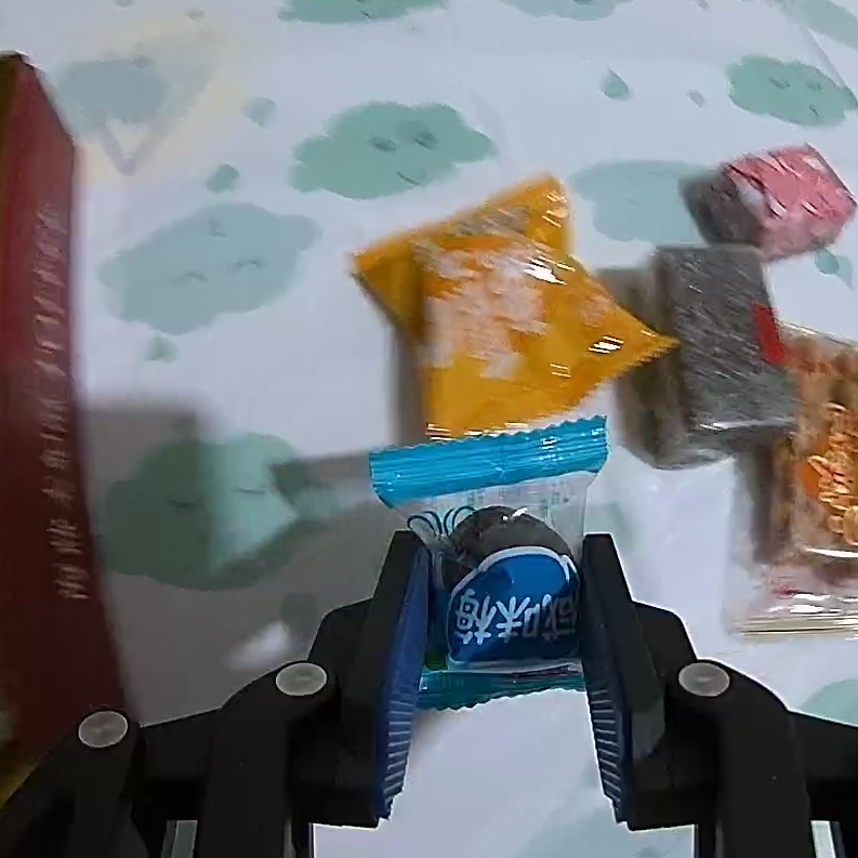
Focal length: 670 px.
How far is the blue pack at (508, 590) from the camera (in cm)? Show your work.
True size ≈ 4.6 cm
Edges: (485, 436), (524, 691)
Size in pixels = √((524 − 485)² + (691 − 436)²) = 258 px
Distance = focal length × true size ÷ size in pixels = 670 × 4.6 ÷ 258 = 11.9 cm
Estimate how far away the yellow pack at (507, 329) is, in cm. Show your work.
True size ≈ 5.7 cm
Edges: (421, 339), (632, 316)
Size in pixels = √((632 − 421)² + (339 − 316)²) = 212 px
Distance = focal length × true size ÷ size in pixels = 670 × 5.7 ÷ 212 = 18.0 cm
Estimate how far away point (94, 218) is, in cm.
19.3
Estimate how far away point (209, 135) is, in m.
0.210
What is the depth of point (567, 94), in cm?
23.5
